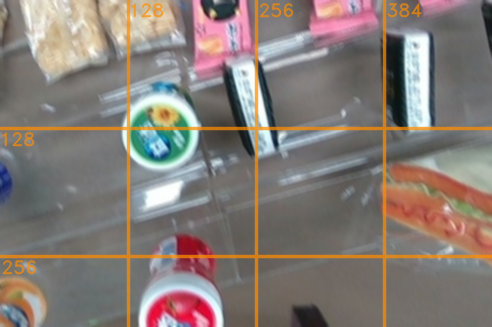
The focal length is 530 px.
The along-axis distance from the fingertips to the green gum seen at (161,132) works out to twenty-three centimetres.
